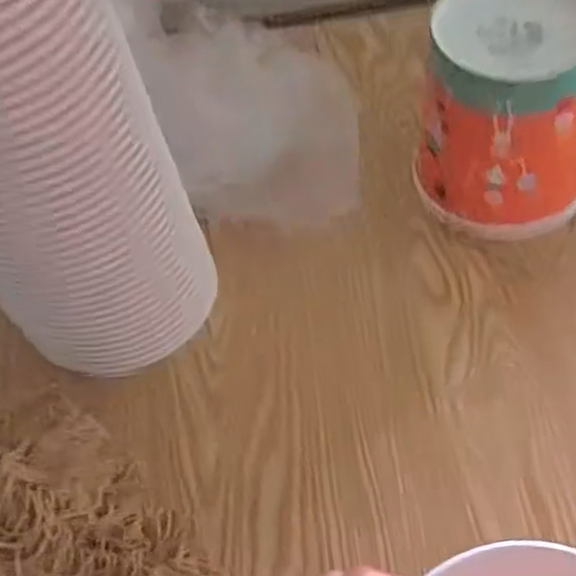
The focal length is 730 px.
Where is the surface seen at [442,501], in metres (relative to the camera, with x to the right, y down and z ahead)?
(0.110, 0.153, 0.499)

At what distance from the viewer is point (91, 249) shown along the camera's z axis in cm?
57.6

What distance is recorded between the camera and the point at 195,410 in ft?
1.928

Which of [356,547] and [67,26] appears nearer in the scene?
[356,547]

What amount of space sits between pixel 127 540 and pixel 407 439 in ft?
0.695

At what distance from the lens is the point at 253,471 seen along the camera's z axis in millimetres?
544

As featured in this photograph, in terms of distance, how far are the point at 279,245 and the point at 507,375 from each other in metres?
0.233

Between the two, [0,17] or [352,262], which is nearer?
[0,17]

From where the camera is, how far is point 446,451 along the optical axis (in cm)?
52.5

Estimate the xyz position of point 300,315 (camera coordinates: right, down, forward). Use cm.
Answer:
(1.3, 2.6, 63.4)

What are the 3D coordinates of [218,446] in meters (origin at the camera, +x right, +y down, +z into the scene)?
(-0.052, 0.123, 0.563)

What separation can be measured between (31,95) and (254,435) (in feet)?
0.862

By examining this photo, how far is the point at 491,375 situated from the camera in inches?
22.05

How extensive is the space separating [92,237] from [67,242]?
0.019m

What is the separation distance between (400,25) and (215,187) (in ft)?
1.039

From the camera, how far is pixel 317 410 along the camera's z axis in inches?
22.43

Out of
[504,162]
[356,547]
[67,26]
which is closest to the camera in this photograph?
[356,547]

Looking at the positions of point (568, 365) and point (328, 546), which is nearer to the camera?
point (328, 546)

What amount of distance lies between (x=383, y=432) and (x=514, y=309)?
0.508 ft

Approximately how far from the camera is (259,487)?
53.4 centimetres

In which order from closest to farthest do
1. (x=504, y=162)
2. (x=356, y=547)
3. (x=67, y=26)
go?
(x=356, y=547), (x=67, y=26), (x=504, y=162)

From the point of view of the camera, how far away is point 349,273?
650 mm

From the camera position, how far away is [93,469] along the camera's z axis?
0.540 meters
